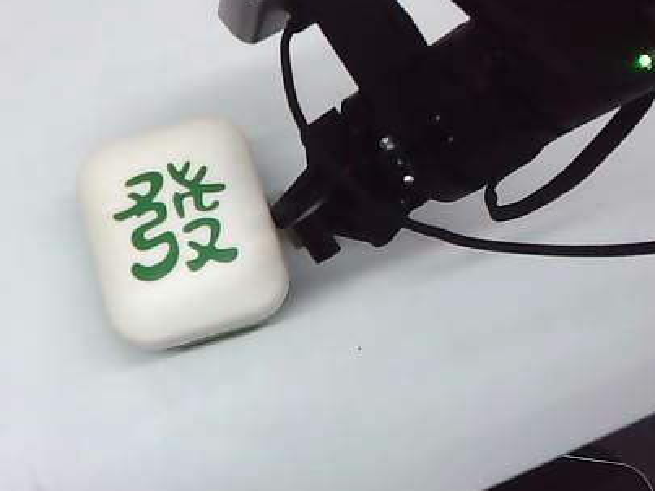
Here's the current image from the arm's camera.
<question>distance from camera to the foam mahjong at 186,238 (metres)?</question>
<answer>Somewhere near 0.336 m.</answer>
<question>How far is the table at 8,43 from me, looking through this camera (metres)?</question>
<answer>I'd say 0.417 m.</answer>
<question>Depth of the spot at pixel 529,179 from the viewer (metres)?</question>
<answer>I'd estimate 0.437 m.</answer>
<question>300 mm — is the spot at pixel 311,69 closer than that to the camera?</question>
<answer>no</answer>
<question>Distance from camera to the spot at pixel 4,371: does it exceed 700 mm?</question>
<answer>no</answer>
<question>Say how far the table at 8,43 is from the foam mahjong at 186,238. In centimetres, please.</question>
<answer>Around 18.1 cm.</answer>
